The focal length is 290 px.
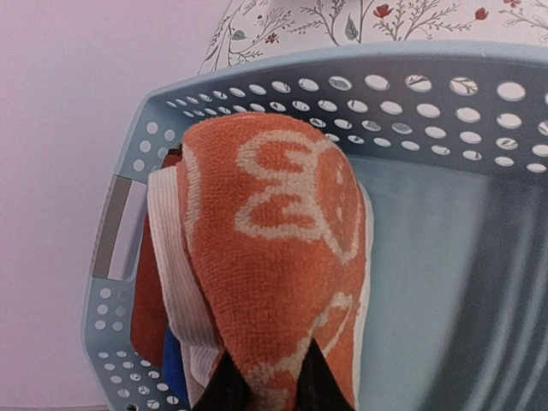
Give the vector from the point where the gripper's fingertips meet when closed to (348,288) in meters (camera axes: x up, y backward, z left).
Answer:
(0.021, -0.006, -0.027)

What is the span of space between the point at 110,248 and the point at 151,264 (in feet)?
0.154

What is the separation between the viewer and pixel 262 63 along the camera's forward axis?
0.352 ft

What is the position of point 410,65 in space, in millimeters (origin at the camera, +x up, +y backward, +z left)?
(39, -72, -40)

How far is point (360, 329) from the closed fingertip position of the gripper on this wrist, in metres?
0.046

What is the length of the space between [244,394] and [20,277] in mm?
283

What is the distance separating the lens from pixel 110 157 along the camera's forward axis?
10.60 inches

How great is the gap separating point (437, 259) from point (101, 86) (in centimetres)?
31.7

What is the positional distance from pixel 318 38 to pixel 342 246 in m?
0.189

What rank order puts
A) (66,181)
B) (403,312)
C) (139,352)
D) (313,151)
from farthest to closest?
1. (66,181)
2. (139,352)
3. (403,312)
4. (313,151)

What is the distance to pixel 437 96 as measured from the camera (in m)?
0.079

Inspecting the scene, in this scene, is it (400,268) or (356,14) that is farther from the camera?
(356,14)

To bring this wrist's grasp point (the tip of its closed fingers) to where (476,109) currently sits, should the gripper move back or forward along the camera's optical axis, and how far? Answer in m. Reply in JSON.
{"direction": "back", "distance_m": 0.020}

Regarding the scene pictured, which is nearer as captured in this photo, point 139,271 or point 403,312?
point 403,312

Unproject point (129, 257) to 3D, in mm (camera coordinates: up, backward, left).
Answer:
(-41, -196, 105)

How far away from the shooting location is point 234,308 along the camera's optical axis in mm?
73

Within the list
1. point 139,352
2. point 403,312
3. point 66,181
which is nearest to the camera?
point 403,312

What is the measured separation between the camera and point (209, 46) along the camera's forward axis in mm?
330

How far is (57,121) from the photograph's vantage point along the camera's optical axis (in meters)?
0.222

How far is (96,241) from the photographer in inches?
7.41

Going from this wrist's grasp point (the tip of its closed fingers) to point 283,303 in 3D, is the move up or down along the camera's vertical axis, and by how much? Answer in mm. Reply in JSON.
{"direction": "up", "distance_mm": 25}

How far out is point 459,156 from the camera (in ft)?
0.360

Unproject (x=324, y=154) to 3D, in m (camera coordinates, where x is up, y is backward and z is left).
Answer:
(0.016, -0.097, -0.018)

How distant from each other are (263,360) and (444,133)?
0.102 meters

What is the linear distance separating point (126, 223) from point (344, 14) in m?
0.234

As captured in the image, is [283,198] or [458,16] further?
[458,16]

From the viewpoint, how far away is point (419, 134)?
108 mm
